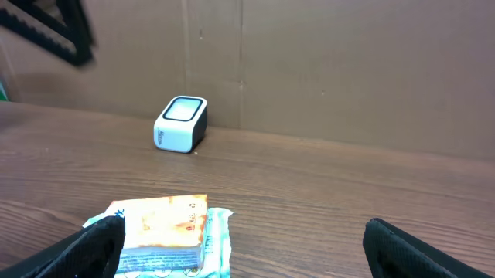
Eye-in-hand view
**Leaving out the nearer of the packet near (167, 230) and the white barcode scanner to the camera, is the white barcode scanner the one left?**
yes

**Does the white barcode scanner miss out on being the more distant of it and the packet near (167, 230) from the lens?**
no

